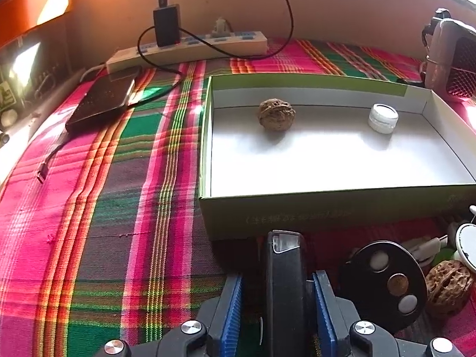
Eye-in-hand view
Q: The gripper's maximum opening is 1.3cm. Is the walnut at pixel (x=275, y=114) too wide to go between the fingers? Yes or no?
A: Yes.
Q: The power strip is fixed in place. Closer to the camera or farther from it: which way does the walnut have to go to reach it?
A: farther
Q: To be placed on the walnut, does the power strip have to go down or up in the frame?
A: down
